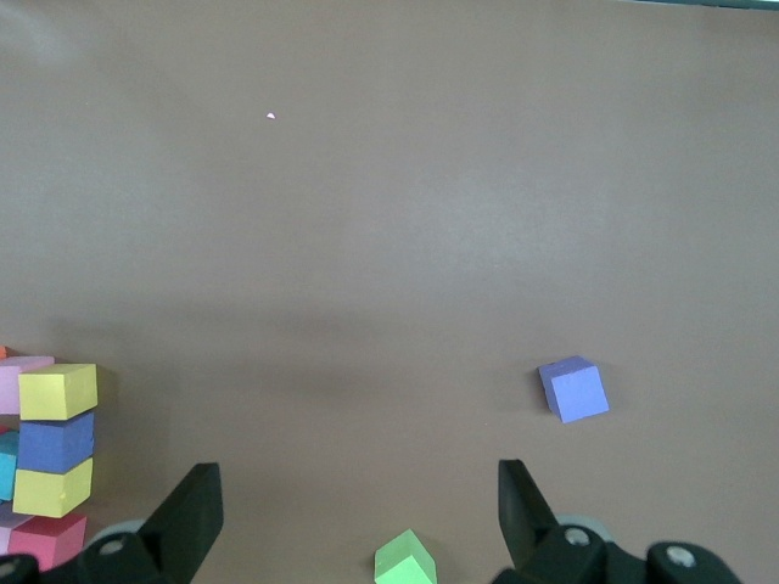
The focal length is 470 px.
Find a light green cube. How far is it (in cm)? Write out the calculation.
Position in the image: (404, 563)
Endpoints: (375, 556), (431, 556)
Size in pixels = 431 - 375 = 56 px
Physical size ≈ 7.7 cm
Depth = focal length × physical size / size in pixels = 470 × 7.7 / 56 = 64.6 cm
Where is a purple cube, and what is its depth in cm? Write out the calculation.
Position in the image: (572, 389)
Endpoints: (565, 358), (582, 419)
Size in pixels = √((582 - 565)² + (419 - 358)²) = 63 px
Physical size ≈ 7.9 cm
Depth = focal length × physical size / size in pixels = 470 × 7.9 / 63 = 58.9 cm
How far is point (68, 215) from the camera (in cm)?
63.8
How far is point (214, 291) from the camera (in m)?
0.639
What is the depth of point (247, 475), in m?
0.656
